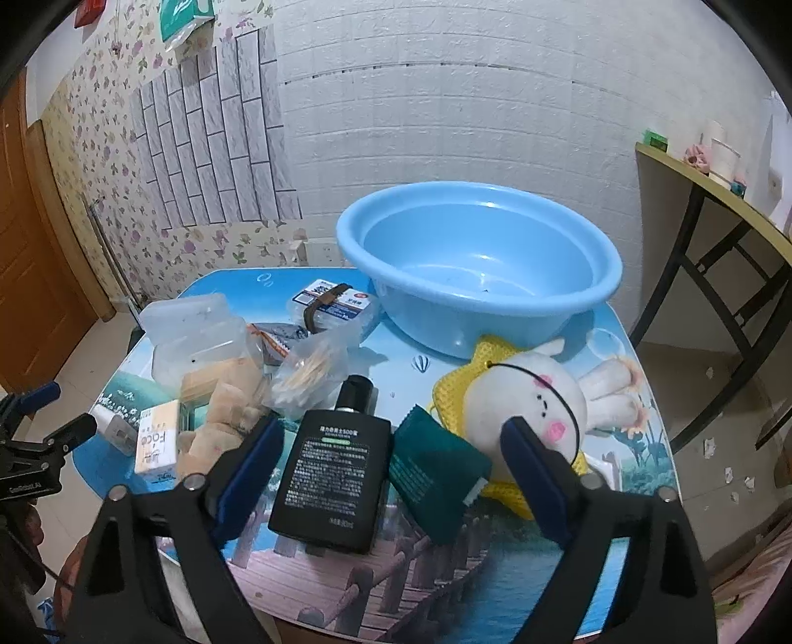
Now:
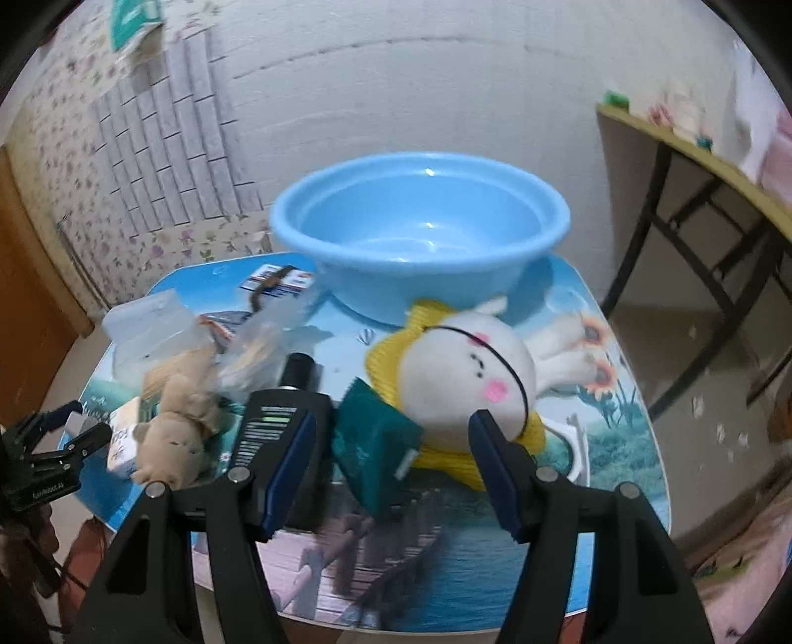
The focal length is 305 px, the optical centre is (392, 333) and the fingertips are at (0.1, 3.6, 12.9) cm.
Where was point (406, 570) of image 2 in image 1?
[453, 591]
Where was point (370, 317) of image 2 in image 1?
[426, 345]
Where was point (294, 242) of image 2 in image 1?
[360, 261]
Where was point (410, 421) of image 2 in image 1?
[479, 452]
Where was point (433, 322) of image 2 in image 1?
[498, 359]
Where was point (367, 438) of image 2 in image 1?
[433, 466]
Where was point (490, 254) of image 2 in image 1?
[551, 300]
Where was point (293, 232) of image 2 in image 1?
[359, 250]
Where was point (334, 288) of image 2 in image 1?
[392, 312]
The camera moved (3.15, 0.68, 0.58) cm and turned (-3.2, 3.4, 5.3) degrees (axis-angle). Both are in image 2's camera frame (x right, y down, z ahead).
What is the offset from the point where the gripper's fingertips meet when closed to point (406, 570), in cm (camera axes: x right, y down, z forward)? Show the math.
In image 1: (453, 591)
Lens distortion: too large to triangulate
Estimated depth ≈ 12.5 cm
Right of the camera ≈ 0.7 cm
Down from the camera ≈ 12.5 cm
Offset = (right, down, depth) − fingertips = (0.7, 12.5, 12.5) − (0.1, 3.6, 12.9) = (0.6, 8.9, -0.4) cm
If I closed now, would that point be between the fingertips? no
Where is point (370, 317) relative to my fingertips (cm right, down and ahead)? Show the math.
In image 1: (426, 345)
Lens distortion: small
Corrected for the turn = (426, 345) rotated by (3.2, -3.4, -5.3) degrees = (408, 326)
Shift in x = 408 − 370 = 38 px
Pixels from centre = 408 − 392 = 16 px
Depth = (focal length × move right − pixels from centre × move ahead) ÷ shift = (305 × 3.15 − 16 × 0.58) ÷ 38 = (960.75 − 9.28) ÷ 38 = 951.47 ÷ 38 = 25.0 cm
Right of the camera = (x − centre x) × depth ÷ focal length = (370 − 392) × 25.0 ÷ 305 = -1.8 cm
Down from the camera = (y − centre y) × depth ÷ focal length = (317 − 333) × 25.0 ÷ 305 = -1.3 cm
Offset = (right, down, depth) − fingertips = (-1.8, -1.3, 25.0) − (0.1, 3.6, 12.9) = (-1.9, -4.9, 12.1) cm
If I closed now, would that point be between the fingertips? no
